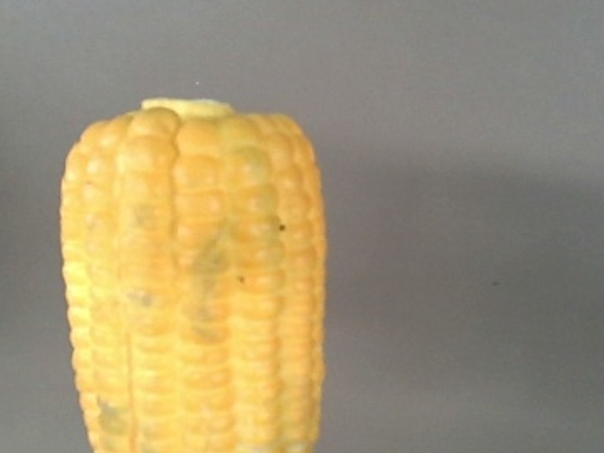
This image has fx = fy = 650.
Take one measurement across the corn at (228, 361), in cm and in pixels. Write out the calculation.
Real span ~ 4.6 cm
Opposite edges: (72, 361), (322, 361)
Span in the image = 322 - 72 = 250 px
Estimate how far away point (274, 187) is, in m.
0.108
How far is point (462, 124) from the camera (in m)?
0.478
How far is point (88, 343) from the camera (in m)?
0.115
